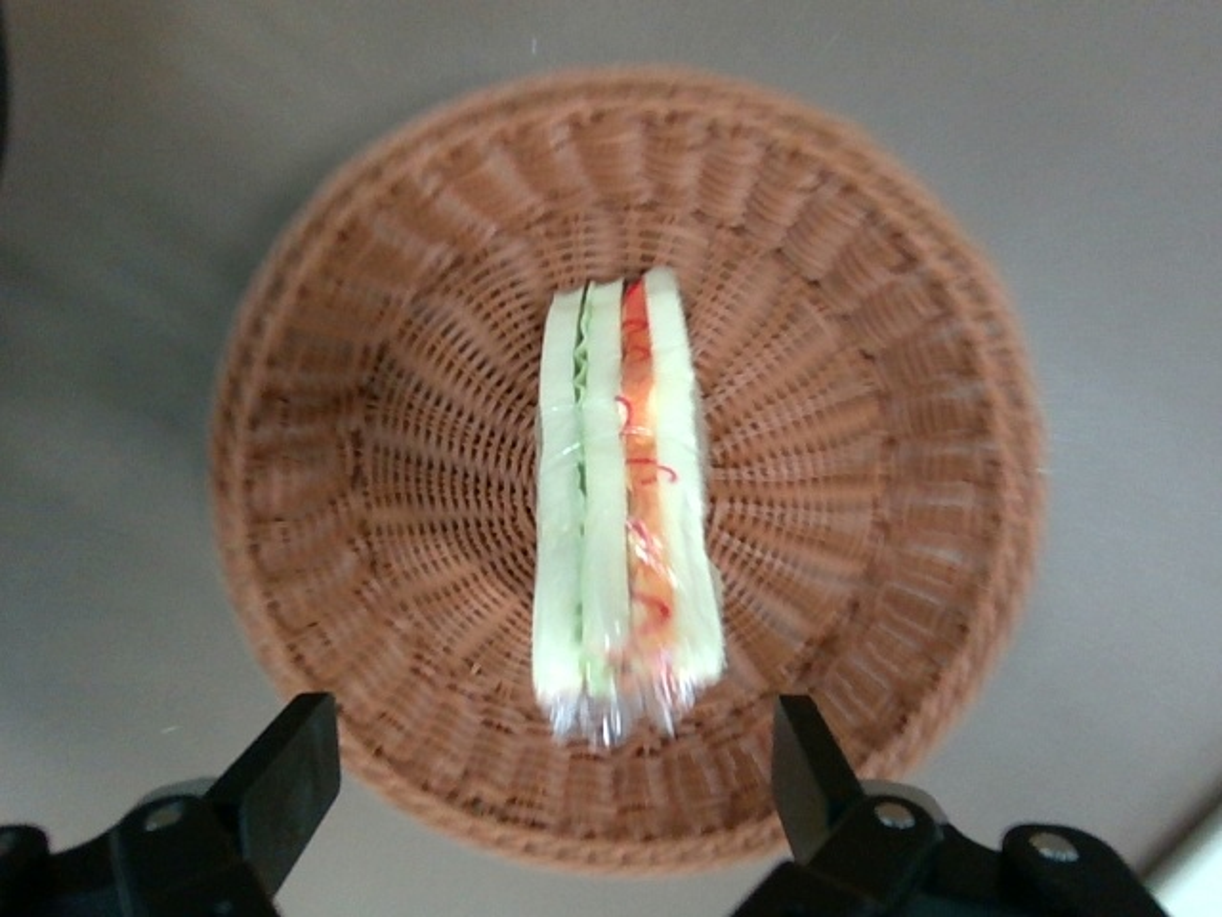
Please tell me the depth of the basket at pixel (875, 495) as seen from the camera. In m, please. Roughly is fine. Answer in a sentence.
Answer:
The basket at pixel (875, 495) sits 0.30 m from the camera.
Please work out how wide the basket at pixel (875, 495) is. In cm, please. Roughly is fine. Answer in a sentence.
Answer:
Measured across, the basket at pixel (875, 495) comes to 30 cm.
